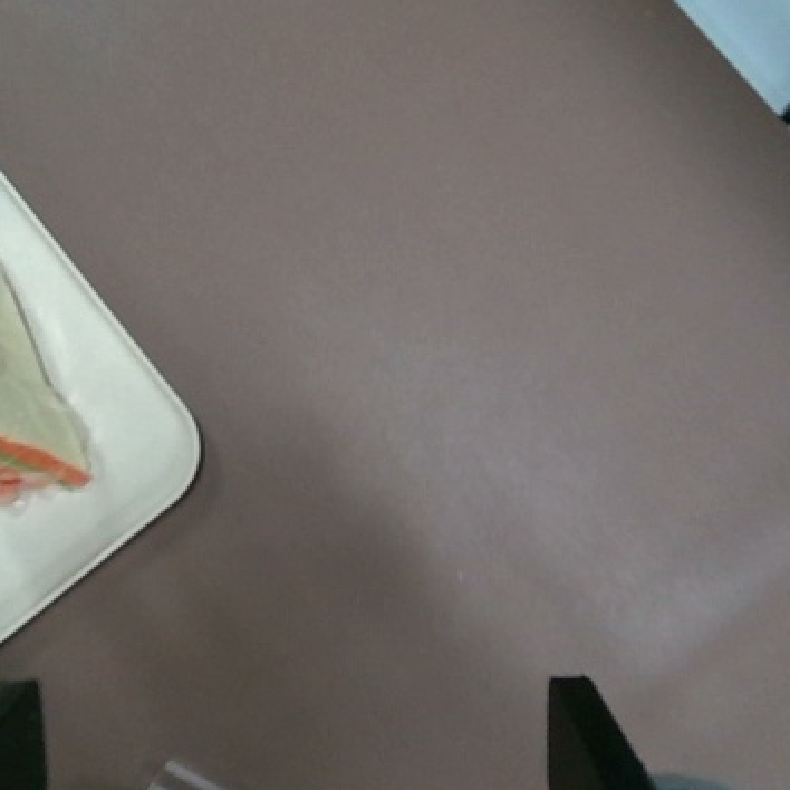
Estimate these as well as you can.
Is the arm lined up on the tray at (137, 416), give or take 4.7 cm? Return a boolean.
False
How far should the end effector advance along its axis to be level with the tray at (137, 416)?
28.7 cm ahead.
